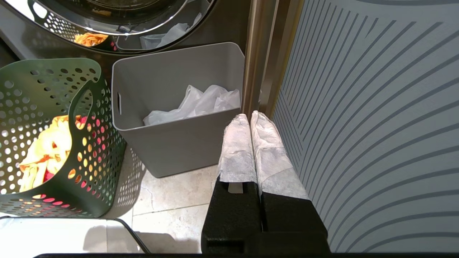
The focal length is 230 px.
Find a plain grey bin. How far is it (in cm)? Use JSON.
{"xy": [176, 146], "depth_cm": 61.9}
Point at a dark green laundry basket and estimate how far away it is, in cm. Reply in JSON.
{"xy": [51, 88], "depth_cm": 68.9}
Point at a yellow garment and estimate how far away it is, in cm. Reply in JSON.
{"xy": [48, 151], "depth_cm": 60.6}
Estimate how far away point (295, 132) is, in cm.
35.4
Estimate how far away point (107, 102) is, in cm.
64.0
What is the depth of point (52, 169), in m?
0.619
